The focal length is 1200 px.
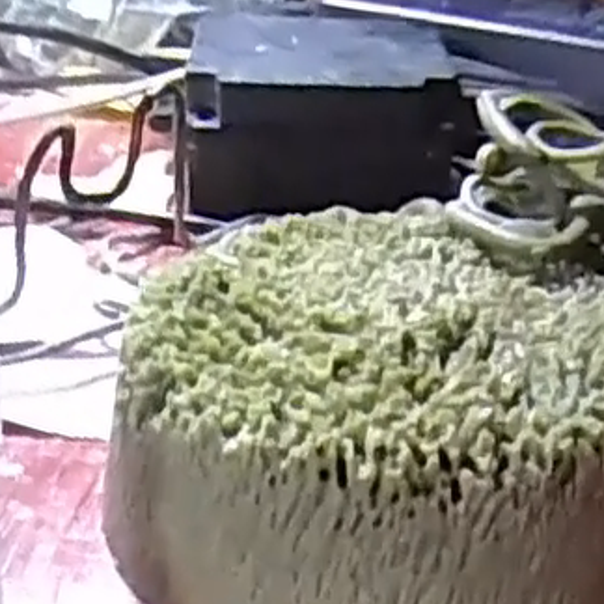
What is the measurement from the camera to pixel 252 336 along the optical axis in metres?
0.221

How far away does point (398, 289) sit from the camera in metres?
0.231

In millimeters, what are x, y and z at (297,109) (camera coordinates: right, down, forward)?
(-1, -55, 341)

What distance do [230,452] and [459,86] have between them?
18.7 centimetres

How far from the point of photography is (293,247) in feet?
0.828

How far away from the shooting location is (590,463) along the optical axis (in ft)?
0.647

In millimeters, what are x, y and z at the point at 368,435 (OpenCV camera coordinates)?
(11, 21, 191)

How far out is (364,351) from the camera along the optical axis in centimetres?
21.0

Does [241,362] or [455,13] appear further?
[455,13]

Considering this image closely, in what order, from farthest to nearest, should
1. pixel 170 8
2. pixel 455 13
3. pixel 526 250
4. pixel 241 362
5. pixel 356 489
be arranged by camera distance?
1. pixel 170 8
2. pixel 455 13
3. pixel 526 250
4. pixel 241 362
5. pixel 356 489

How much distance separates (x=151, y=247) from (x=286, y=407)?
0.162 m

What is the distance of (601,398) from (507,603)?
3.9cm

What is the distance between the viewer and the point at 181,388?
206 millimetres

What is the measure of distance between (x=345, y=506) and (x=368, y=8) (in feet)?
0.870

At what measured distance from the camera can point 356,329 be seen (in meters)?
0.219

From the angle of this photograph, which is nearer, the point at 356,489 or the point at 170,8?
the point at 356,489

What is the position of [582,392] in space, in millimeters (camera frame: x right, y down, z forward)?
(49, 16, 207)

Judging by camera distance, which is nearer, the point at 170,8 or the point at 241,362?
the point at 241,362

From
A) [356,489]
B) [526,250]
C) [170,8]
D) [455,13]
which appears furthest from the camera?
[170,8]

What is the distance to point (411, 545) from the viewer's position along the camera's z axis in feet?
0.629

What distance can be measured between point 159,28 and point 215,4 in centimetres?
3.4

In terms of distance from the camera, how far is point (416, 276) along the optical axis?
0.239 metres

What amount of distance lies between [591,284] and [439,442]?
71mm
